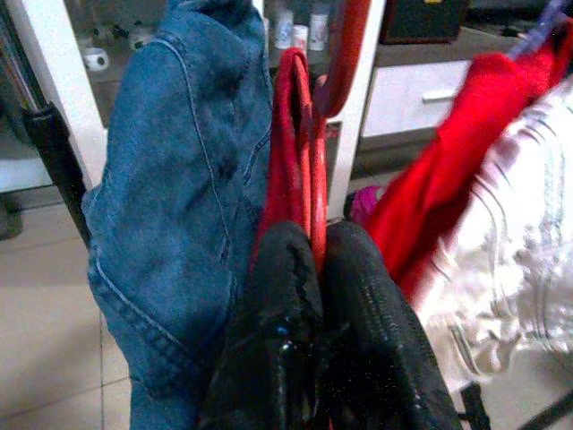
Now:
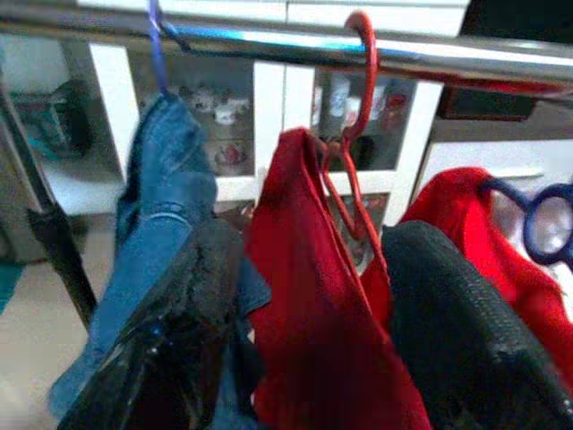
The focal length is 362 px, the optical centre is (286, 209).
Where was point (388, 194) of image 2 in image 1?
[340, 124]
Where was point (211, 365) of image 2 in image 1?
on the gripper
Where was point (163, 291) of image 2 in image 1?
on the gripper
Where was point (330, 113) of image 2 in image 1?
[277, 45]
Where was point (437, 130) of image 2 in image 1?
[380, 56]
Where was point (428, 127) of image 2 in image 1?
[370, 52]
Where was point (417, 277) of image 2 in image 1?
on the gripper
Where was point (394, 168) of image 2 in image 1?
hidden
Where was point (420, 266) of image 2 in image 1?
on the gripper
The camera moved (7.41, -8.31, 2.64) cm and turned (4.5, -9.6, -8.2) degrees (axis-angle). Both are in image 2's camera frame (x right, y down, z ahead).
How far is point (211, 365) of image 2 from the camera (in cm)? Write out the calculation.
Match in image 1: it moves with the camera, so can't triangulate
Estimated depth ≈ 6.5 cm
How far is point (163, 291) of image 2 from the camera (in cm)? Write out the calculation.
Match in image 1: it moves with the camera, so can't triangulate
Estimated depth ≈ 6.5 cm
